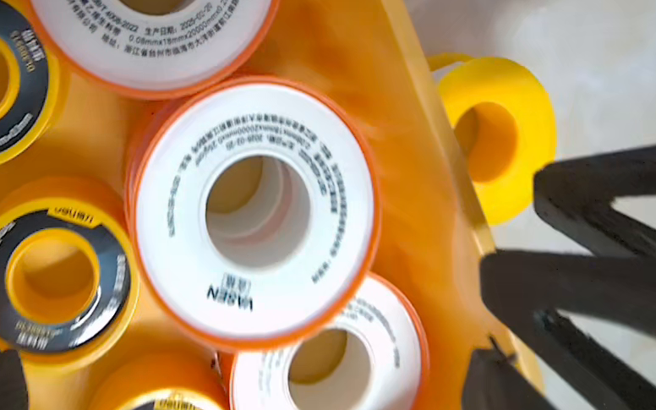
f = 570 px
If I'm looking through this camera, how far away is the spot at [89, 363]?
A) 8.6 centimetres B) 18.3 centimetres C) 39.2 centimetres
B
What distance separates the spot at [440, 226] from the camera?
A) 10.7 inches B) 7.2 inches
B
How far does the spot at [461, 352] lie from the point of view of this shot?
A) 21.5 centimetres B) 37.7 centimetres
A
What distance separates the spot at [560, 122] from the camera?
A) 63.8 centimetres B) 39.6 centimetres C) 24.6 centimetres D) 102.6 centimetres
C
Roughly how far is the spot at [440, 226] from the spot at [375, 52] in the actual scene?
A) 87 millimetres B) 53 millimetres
B
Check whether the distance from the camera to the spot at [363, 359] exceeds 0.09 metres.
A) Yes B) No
A
